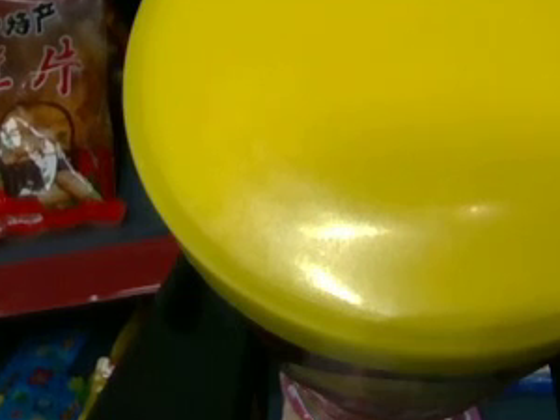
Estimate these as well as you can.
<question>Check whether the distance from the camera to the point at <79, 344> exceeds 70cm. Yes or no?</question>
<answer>yes</answer>
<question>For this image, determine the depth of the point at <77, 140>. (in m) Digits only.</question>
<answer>0.484</answer>
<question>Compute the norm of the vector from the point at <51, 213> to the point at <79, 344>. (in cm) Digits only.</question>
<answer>51.3</answer>
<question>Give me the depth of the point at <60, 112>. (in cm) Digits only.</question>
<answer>48.6</answer>
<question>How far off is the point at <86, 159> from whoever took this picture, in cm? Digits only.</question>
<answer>48.2</answer>
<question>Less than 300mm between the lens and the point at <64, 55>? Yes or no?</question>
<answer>no</answer>
